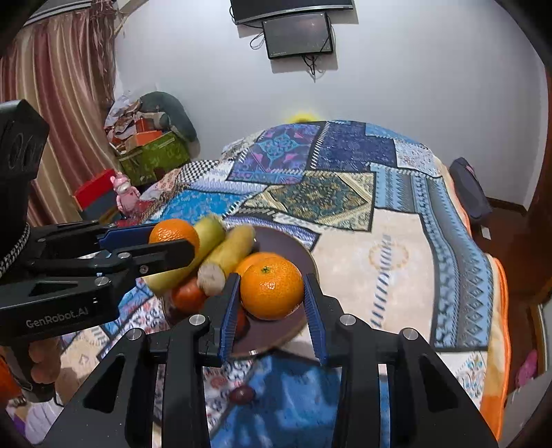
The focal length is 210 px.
Measure how far the point at column 383, row 77 and the point at column 177, row 196 are from each other. Report lengths in millimeters. Answer in a sentence.
Measured point to point, the point at column 383, row 77 and the point at column 177, row 196 are 1292 millimetres apart.
Estimate how far from the lens the point at column 248, row 134 is. Report lengths in millimeters. Answer in a sentence.
The range from the camera to the point at column 248, row 134 is 1455 millimetres.
For the log: distance between the point at column 342, row 304 and the point at column 248, row 134? Report lengths in millimeters. Answer in a sentence.
The 3D distance between the point at column 342, row 304 and the point at column 248, row 134 comes to 1485 millimetres.
What depth does the camera see the point at column 220, row 105 at? Report lengths in millimeters. Answer in a sentence.
Measured from the camera, the point at column 220, row 105 is 1352 millimetres away.
